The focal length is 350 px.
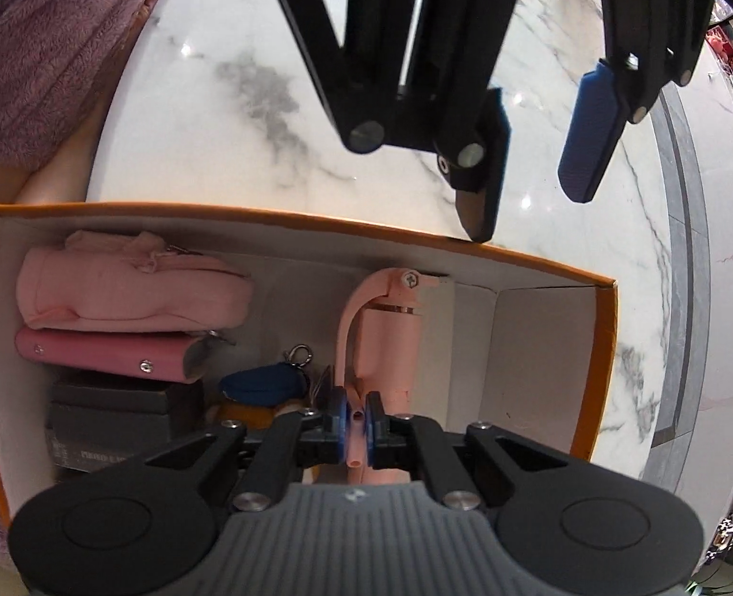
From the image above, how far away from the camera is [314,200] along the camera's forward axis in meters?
0.24

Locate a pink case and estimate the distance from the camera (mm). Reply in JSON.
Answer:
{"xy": [110, 354], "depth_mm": 132}

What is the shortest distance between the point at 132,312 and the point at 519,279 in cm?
20.4

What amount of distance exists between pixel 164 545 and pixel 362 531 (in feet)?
0.10

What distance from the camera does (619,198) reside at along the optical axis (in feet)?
0.96

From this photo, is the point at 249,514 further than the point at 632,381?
No

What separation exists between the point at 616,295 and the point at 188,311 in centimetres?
20.7

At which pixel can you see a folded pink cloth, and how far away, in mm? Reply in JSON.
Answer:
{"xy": [129, 288], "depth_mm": 131}

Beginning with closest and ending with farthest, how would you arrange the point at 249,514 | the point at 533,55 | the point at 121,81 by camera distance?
the point at 249,514, the point at 121,81, the point at 533,55

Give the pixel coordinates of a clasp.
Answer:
(291, 357)

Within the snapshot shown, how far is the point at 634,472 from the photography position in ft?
1.01

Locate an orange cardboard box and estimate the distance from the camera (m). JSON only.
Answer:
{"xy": [545, 264], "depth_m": 0.146}

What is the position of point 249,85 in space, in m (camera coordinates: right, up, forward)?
(-0.088, 0.162, 0.224)

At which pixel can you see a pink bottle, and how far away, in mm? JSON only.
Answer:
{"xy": [388, 345], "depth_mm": 149}

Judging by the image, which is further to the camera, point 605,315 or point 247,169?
point 247,169

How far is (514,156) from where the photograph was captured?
0.27 meters

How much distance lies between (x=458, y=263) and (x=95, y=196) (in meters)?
0.26

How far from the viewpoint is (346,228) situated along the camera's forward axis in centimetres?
12.8

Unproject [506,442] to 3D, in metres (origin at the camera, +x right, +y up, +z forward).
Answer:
(0.035, -0.035, 0.078)

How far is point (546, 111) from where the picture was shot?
27.5 cm

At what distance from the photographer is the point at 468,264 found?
175 mm

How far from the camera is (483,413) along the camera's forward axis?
0.823ft
